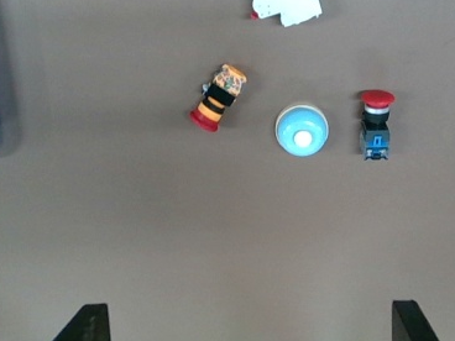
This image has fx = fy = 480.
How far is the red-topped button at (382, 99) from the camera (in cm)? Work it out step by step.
True size ≈ 3.8 cm
Endpoints: (361, 99), (395, 99)
Apparent size = 395 - 361 = 34 px
Depth = focal length * true size / apparent size = 480 * 3.8 / 34 = 53.6 cm
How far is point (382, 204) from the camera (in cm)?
62.7
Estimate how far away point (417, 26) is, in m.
0.547
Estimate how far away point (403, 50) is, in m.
0.557
